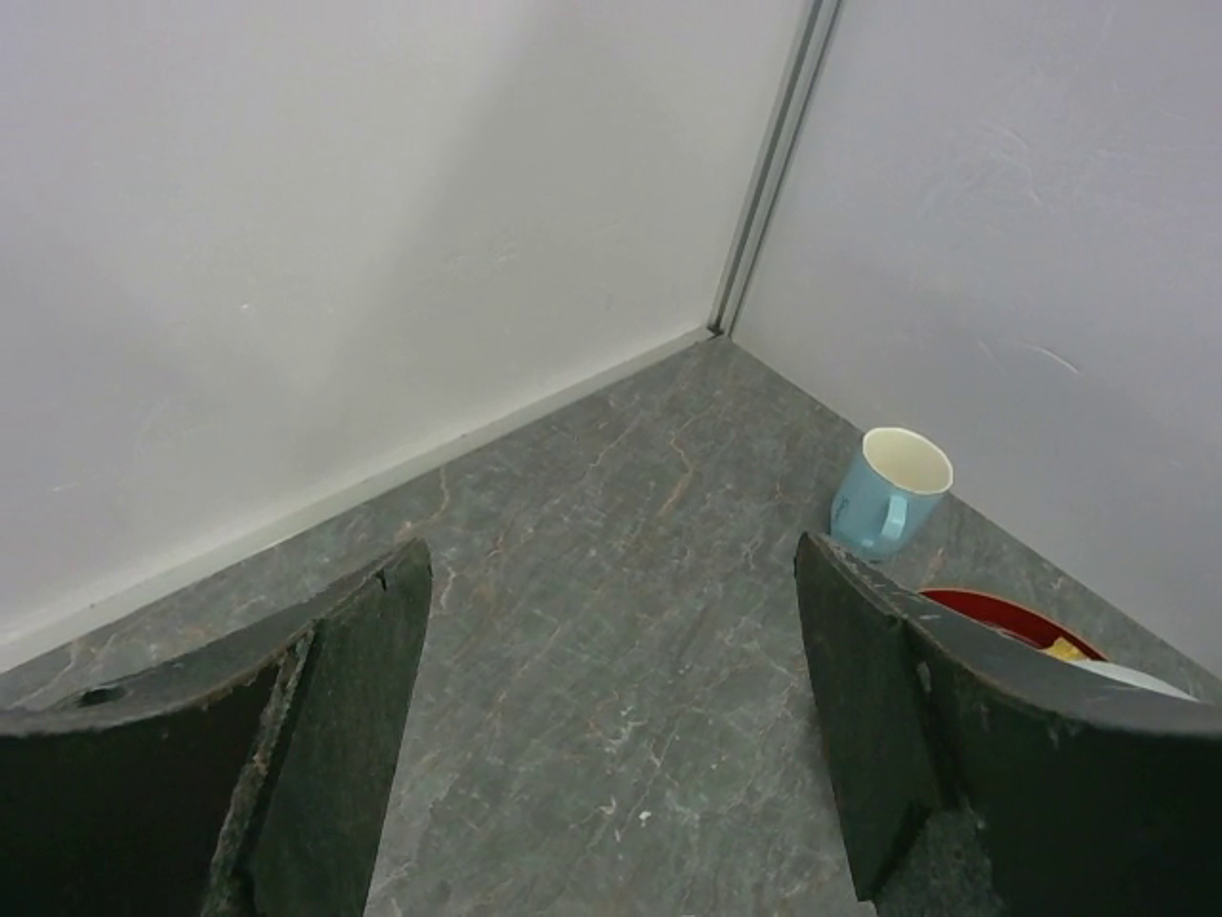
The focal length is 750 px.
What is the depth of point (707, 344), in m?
0.924
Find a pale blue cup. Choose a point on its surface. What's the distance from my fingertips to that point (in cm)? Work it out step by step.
Where the fingertips would meet: at (613, 554), depth: about 14.9 cm
Pale blue cup: at (898, 478), depth: about 67.6 cm
Ahead = object depth - fingertip depth = 67.6 - 14.9 = 52.7 cm
Right of the fingertips: about 25.2 cm
Down from the fingertips: about -0.3 cm
Distance = sqrt(ahead^2 + right^2 + down^2) = sqrt(52.7^2 + 25.2^2 + (-0.3)^2) = 58.4 cm
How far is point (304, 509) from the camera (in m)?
0.637
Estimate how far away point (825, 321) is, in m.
0.891
